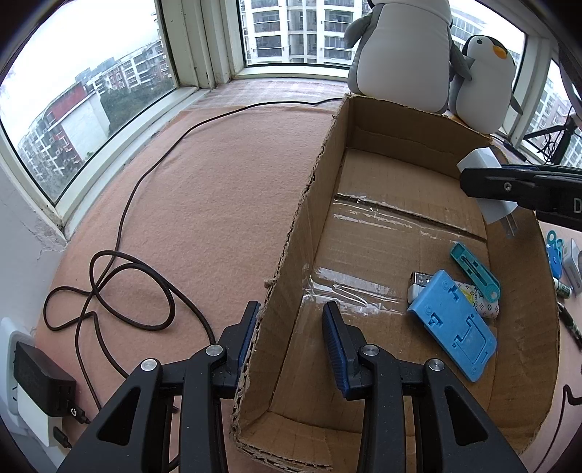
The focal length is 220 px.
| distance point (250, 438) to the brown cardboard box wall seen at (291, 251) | 3 inches |
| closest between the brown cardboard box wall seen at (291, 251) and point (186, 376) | point (186, 376) |
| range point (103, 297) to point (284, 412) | 7 inches |
